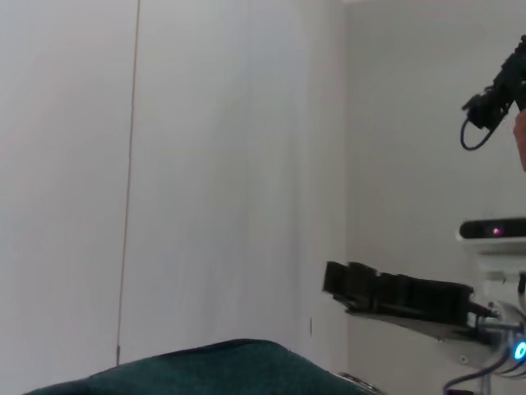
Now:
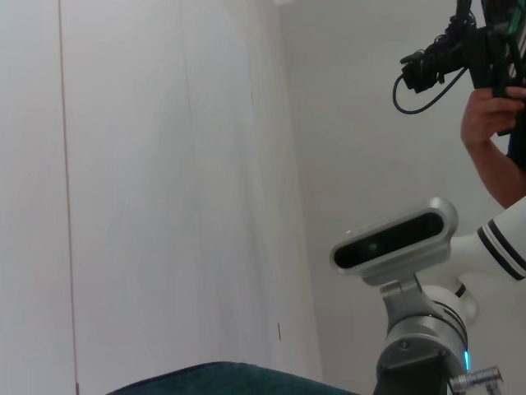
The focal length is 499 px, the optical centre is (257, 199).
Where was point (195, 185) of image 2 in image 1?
[246, 175]
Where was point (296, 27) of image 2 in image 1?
[361, 29]
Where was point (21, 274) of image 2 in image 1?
[83, 237]
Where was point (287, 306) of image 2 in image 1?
[321, 305]
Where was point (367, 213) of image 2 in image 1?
[413, 223]
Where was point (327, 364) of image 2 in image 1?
[355, 369]
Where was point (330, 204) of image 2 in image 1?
[376, 210]
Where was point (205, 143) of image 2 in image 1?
[261, 135]
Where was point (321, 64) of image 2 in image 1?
[383, 68]
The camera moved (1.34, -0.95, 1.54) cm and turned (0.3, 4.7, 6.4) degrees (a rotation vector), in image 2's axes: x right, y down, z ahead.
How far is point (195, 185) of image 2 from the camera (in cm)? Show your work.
In image 1: (246, 175)
Lens distortion: small
Without the rotation = (246, 175) rotated by (-0.3, -4.7, -6.4) degrees = (202, 181)
Shift in x = 202 - 195 = 7 px, too small to triangulate
Depth ≈ 97.7 cm
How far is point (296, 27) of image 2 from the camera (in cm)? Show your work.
In image 1: (361, 29)
Lens distortion: small
Without the rotation = (361, 29) rotated by (-0.3, -4.7, -6.4) degrees = (300, 26)
Shift in x = 300 - 296 = 4 px, too small to triangulate
Depth ≈ 180.8 cm
